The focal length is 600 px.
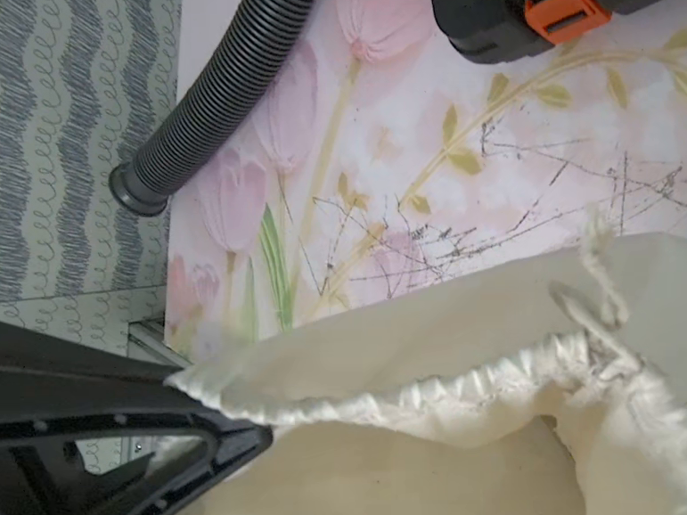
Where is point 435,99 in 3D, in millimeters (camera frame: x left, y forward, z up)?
(-72, 456, 108)

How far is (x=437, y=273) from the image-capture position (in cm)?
46.3

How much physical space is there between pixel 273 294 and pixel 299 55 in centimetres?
19.8

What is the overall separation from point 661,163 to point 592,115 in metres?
0.054

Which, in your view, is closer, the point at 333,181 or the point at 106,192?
the point at 333,181

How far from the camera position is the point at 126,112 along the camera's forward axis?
2.339 feet

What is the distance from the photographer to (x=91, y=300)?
2.412ft

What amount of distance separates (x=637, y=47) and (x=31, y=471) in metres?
0.354

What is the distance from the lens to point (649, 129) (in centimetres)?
34.5

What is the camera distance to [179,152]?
0.616m

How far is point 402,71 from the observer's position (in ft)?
1.564

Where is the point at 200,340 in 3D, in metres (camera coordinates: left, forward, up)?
(0.141, 0.685, -0.085)

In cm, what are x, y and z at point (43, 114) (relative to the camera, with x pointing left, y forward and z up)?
(26.2, 66.2, 11.7)

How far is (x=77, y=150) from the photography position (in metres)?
0.688

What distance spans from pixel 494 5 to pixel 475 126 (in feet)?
0.350

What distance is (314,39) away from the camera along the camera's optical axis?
0.538 metres

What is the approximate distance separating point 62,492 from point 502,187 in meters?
0.320

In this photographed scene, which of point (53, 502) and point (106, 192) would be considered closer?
point (53, 502)

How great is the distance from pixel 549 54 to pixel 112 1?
18.00 inches

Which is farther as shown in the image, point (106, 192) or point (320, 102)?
point (106, 192)

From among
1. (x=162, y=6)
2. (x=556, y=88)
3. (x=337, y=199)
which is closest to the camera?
(x=556, y=88)

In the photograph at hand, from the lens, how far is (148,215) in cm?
69.3

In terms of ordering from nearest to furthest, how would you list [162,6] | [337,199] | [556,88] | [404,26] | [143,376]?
[143,376] < [556,88] < [404,26] < [337,199] < [162,6]
